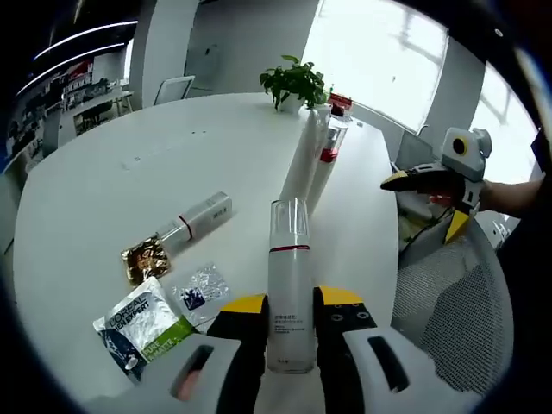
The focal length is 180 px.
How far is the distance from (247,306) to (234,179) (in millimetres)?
295

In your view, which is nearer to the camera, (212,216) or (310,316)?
(310,316)

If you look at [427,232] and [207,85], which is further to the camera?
[207,85]

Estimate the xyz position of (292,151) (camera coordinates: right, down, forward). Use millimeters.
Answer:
(36, -162, 517)

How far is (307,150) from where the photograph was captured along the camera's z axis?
16.4cm

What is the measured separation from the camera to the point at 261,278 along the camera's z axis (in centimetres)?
21.7

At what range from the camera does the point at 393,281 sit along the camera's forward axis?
0.246 meters

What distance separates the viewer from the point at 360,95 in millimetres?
1903

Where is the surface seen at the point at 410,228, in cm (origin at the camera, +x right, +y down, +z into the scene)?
(147.6, 25.2, 168.9)

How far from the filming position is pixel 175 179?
0.313 meters

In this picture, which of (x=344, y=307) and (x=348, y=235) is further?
(x=348, y=235)

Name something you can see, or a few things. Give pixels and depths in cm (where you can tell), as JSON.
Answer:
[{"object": "red collar", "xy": [324, 159], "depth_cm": 21.7}, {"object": "red band", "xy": [185, 226]}, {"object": "tall white tube", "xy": [300, 166], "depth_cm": 17.7}, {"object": "white-and-green foil sachet", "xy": [142, 323]}, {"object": "round white table", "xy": [103, 172]}, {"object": "crumpled gold foil packet", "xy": [145, 258], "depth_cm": 18.5}]

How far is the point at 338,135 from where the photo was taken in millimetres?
210

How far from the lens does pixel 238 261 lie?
226mm

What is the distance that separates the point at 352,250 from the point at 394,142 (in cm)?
239.5

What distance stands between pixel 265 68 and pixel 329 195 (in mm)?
2683

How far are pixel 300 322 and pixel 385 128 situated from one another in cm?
256.6

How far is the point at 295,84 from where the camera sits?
0.783m
